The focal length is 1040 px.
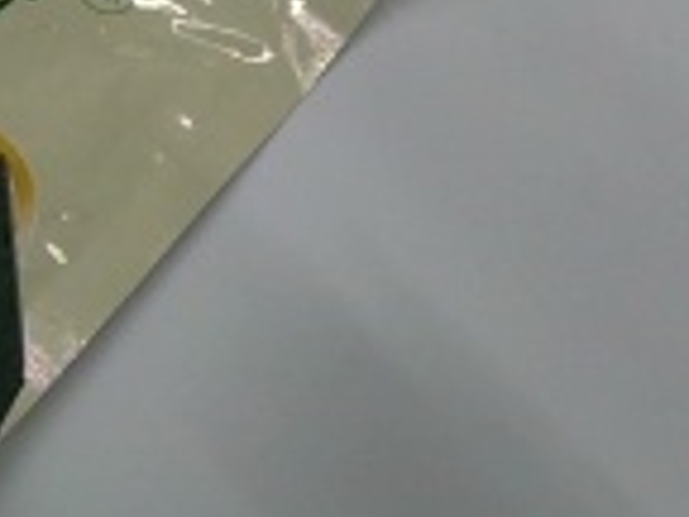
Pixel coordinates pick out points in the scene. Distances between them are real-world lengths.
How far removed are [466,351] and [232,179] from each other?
0.04 metres

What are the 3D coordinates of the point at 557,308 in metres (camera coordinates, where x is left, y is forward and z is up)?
(-0.031, 0.153, -0.007)

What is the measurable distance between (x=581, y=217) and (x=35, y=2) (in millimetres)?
90

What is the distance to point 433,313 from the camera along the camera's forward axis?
150mm

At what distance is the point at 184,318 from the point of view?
5.68 inches

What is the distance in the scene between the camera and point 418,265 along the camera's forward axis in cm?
15.3

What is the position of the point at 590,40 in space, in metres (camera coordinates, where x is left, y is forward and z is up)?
(-0.042, 0.174, 0.037)

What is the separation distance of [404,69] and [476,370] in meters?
0.05

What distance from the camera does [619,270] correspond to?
0.16 meters

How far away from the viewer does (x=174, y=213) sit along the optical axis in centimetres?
14.9

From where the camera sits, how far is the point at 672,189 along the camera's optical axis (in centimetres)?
16.5

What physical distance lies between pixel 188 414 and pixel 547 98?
76 millimetres

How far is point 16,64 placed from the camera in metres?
0.15

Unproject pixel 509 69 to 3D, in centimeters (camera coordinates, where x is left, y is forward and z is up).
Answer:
(-2.7, 16.9, 3.1)

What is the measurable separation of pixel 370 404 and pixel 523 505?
0.02 m

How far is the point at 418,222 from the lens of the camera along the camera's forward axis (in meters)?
0.15

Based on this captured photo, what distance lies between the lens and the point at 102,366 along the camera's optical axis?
140 mm

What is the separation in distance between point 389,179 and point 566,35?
1.69 inches
